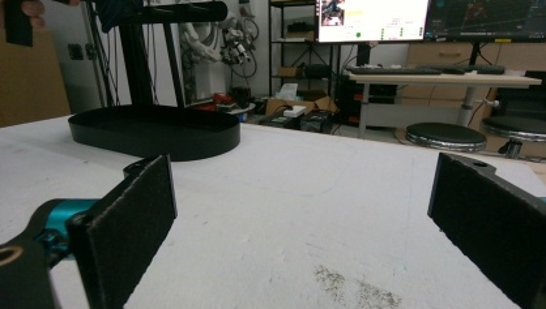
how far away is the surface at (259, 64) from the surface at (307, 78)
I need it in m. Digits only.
0.61

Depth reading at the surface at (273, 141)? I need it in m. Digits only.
0.43

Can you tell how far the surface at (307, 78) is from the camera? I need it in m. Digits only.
3.10

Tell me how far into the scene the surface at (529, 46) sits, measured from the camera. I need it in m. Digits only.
1.82

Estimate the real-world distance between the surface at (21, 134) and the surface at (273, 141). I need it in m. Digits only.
0.43

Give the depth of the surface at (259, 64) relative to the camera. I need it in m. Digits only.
3.30

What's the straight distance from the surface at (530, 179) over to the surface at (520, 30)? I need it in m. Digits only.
1.63

